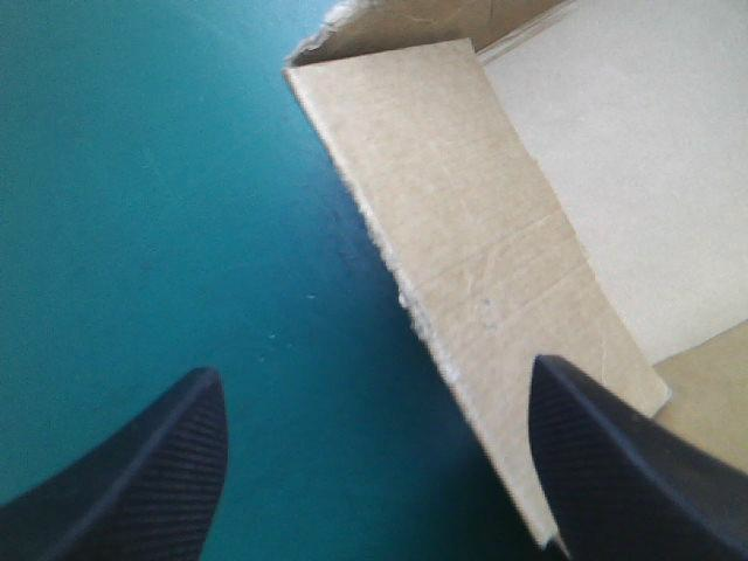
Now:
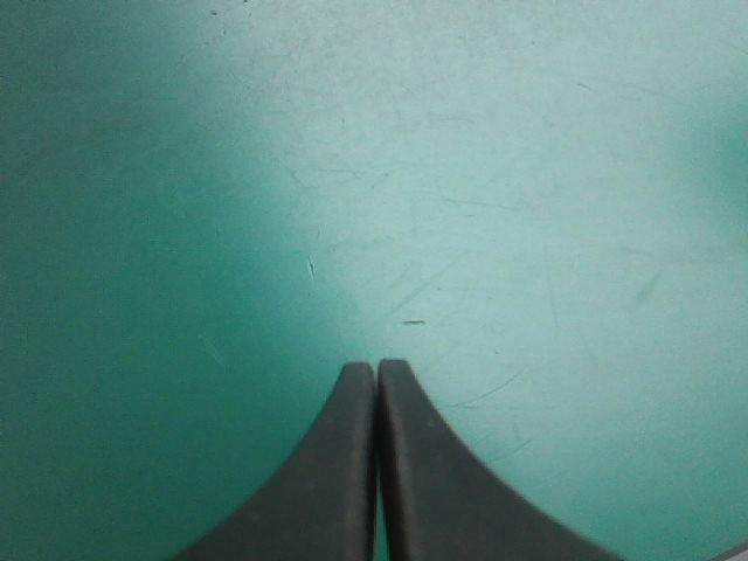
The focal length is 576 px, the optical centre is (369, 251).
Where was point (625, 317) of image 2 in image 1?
out of view
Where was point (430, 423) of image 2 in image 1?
on the gripper
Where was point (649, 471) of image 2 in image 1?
out of view
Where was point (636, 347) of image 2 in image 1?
out of view
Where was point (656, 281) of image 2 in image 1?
out of view
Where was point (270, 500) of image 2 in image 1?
on the gripper
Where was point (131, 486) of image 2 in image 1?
out of view
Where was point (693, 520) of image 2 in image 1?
out of view
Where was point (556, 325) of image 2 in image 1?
out of view
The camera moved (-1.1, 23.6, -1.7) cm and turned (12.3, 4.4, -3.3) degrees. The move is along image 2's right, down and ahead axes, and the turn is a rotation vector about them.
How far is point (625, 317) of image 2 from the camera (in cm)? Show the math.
Same point in image 1: out of view, so can't triangulate
Estimated depth ~ 24.5 cm
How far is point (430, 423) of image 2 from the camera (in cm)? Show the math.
Same point in image 1: it moves with the camera, so can't triangulate
Estimated depth ~ 9.0 cm
